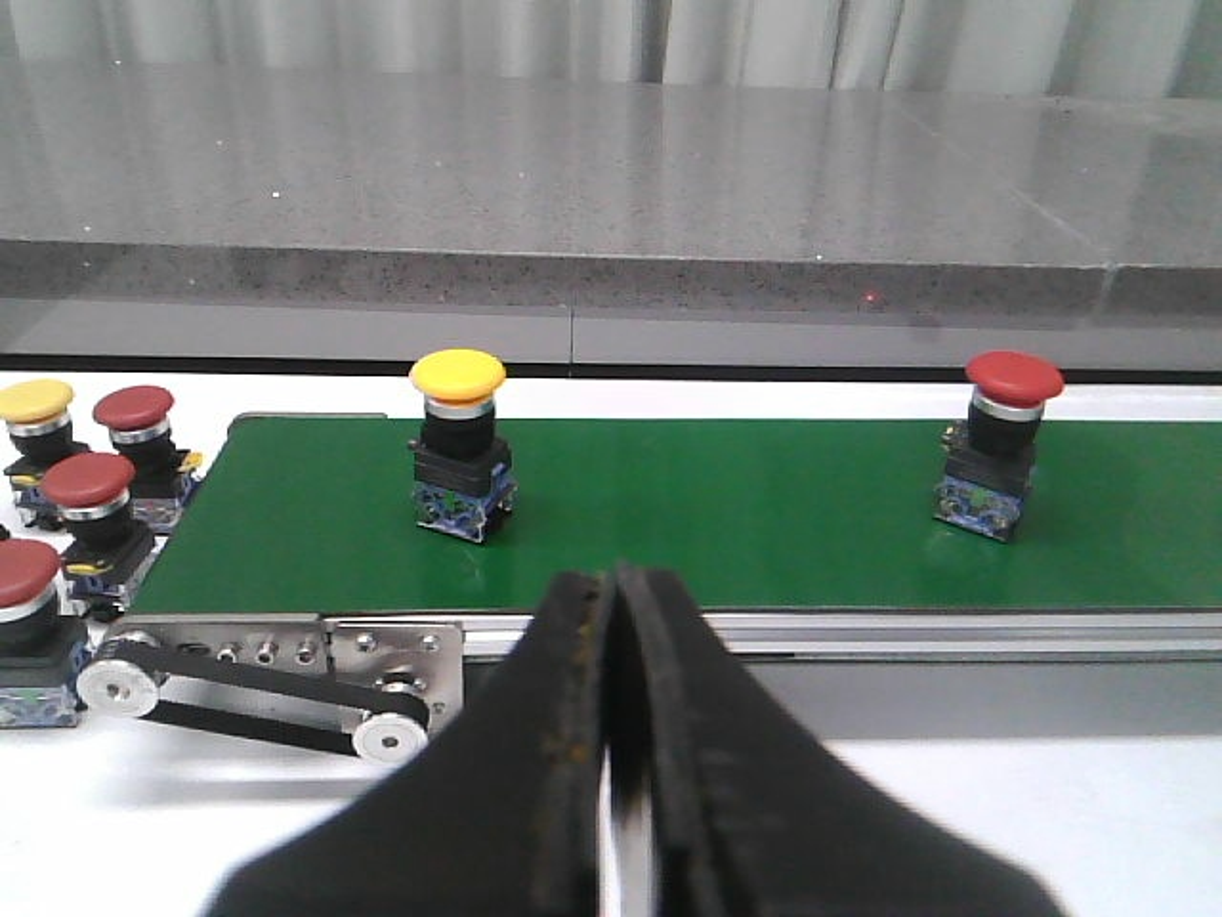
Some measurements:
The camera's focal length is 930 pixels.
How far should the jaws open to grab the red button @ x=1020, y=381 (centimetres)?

4 centimetres

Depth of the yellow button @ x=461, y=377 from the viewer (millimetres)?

372 millimetres

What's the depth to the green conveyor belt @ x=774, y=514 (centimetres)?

42 centimetres

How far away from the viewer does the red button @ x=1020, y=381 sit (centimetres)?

39 centimetres

